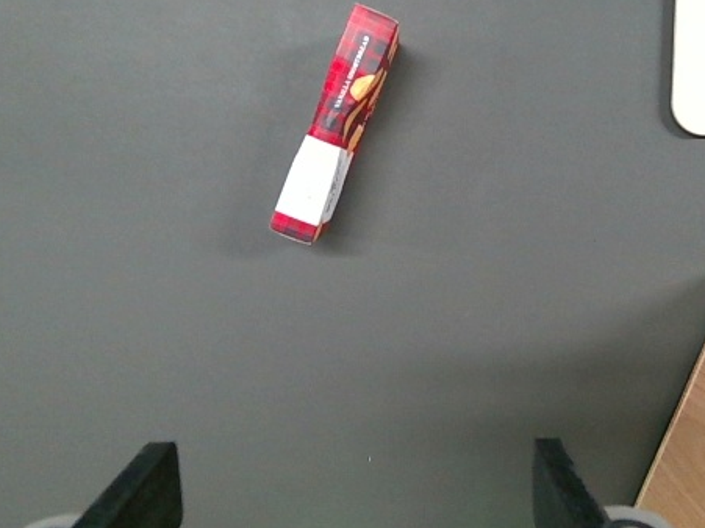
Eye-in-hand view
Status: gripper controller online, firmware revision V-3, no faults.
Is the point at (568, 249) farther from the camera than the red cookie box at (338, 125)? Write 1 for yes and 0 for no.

1

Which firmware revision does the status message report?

The status message reports firmware revision V-3.

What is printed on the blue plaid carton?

The plaid carton is red, not blue.

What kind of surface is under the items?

A plain, smooth grey surface.

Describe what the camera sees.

A long, narrow carton with a plaid pattern and a blank white panel lies at an angle on a plain surface. Two dark gripper fingers reach in from the bottom edge. Part of a white object shows at the upper right, and a wood-grain piece shows at the lower right.

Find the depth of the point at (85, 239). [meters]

From the lens, the point at (85, 239) is about 0.656 m away.

